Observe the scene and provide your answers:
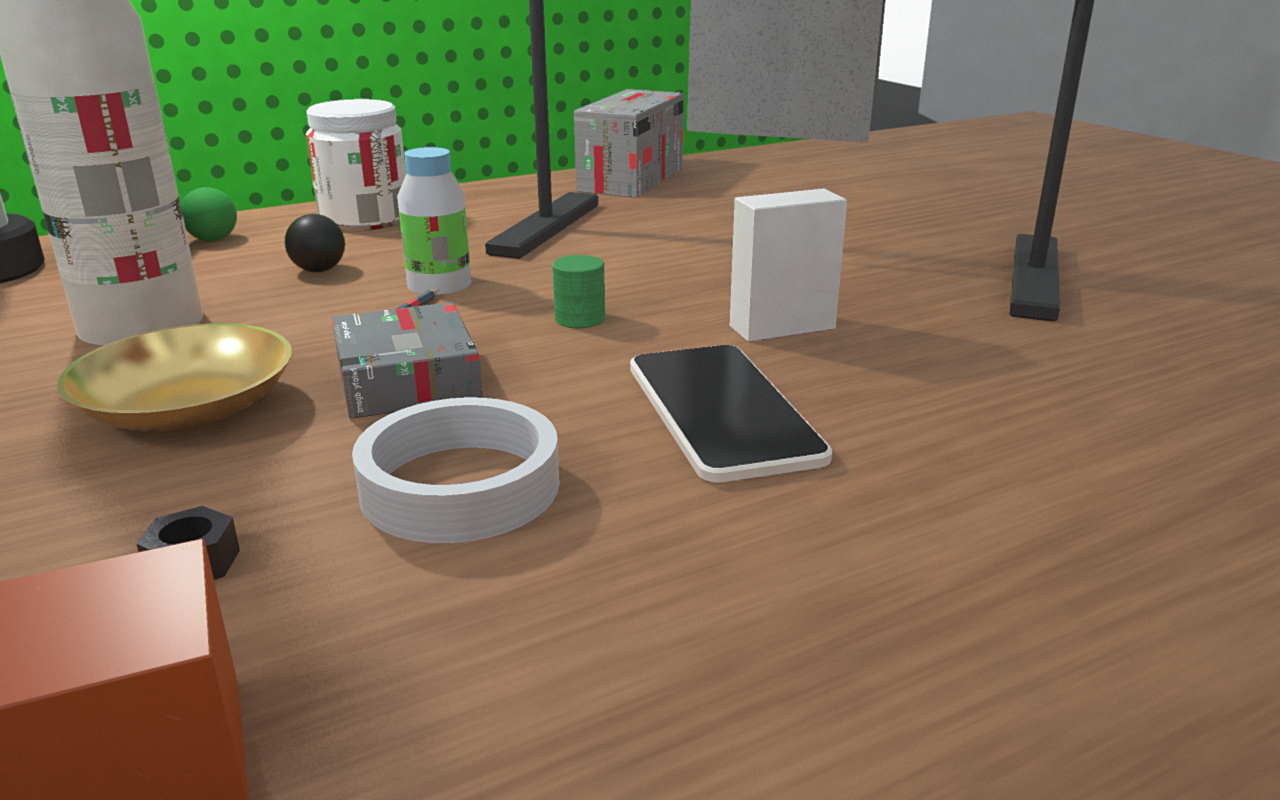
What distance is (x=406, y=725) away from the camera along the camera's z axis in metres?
0.33

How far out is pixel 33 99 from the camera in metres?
0.56

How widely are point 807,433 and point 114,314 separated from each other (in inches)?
16.81

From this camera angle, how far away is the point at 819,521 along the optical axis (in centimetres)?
44.3

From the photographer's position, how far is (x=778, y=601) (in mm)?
393

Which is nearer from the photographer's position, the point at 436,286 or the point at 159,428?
the point at 159,428

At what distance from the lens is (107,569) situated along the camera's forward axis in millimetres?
309

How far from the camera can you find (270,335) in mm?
571

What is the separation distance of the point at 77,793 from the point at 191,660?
4.9cm

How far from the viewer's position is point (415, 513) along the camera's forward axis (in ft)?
1.39

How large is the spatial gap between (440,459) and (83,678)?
23.8cm

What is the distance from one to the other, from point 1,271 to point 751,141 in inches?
42.57

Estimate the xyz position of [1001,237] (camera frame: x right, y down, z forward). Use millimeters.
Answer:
(296, -133, 819)

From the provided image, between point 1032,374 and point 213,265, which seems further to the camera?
point 213,265

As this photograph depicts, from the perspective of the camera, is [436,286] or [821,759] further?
[436,286]

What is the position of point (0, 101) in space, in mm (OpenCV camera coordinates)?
(-683, -319, 1069)

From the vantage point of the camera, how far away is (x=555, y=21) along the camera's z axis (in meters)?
1.32
